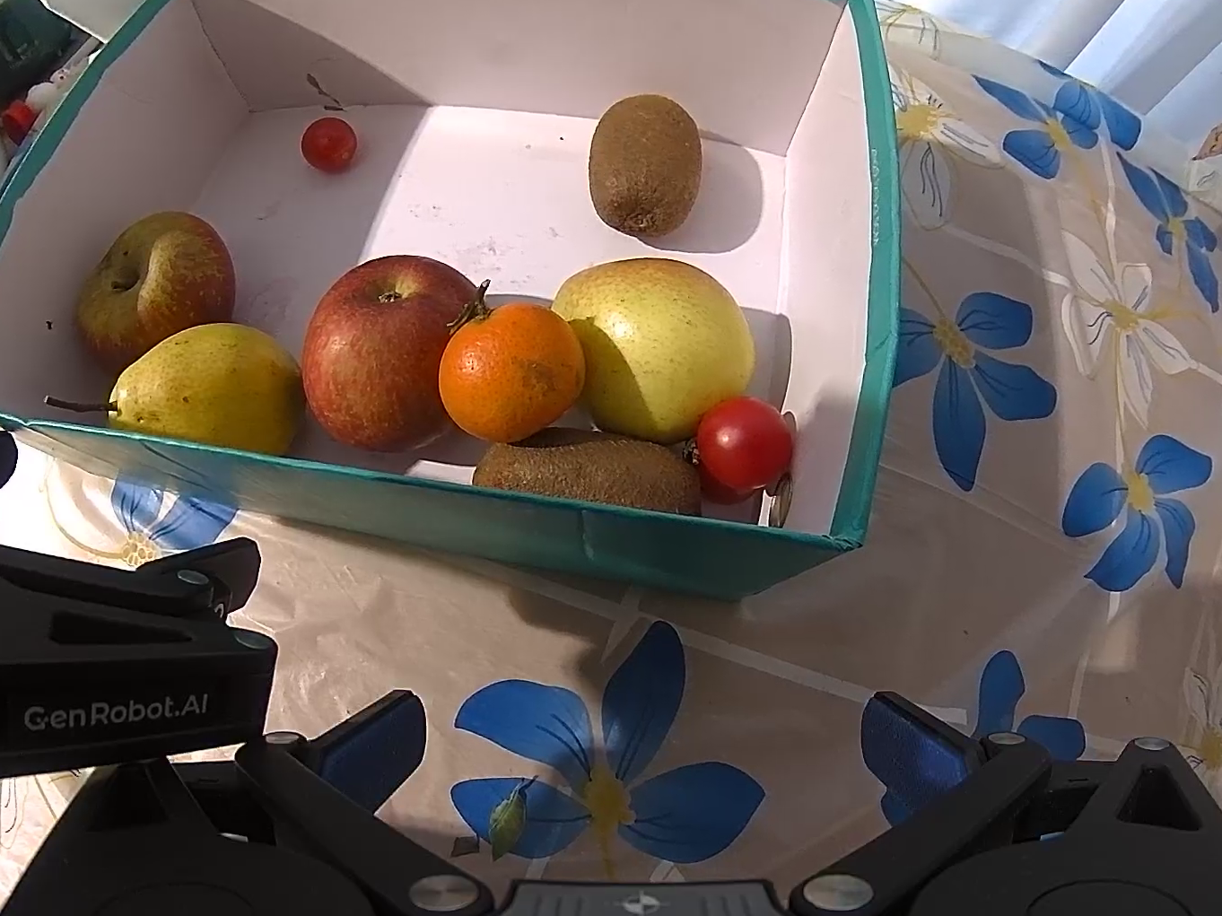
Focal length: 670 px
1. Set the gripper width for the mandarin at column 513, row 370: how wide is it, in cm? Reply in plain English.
Edge to edge, the mandarin at column 513, row 370 spans 4.0 cm.
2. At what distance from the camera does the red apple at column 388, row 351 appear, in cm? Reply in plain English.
Looking through the camera, the red apple at column 388, row 351 is about 17.7 cm away.
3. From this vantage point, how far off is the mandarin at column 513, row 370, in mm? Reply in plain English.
The z-distance from the camera to the mandarin at column 513, row 370 is 166 mm.
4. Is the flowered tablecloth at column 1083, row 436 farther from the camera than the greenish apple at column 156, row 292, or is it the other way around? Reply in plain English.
As for the flowered tablecloth at column 1083, row 436 and the greenish apple at column 156, row 292, the farther away is the flowered tablecloth.
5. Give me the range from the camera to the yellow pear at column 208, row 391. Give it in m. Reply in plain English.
The yellow pear at column 208, row 391 lies at roughly 0.169 m from the camera.
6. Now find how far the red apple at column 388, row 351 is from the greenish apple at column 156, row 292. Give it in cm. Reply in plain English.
The distance from the greenish apple at column 156, row 292 to the red apple at column 388, row 351 is 10.2 cm.
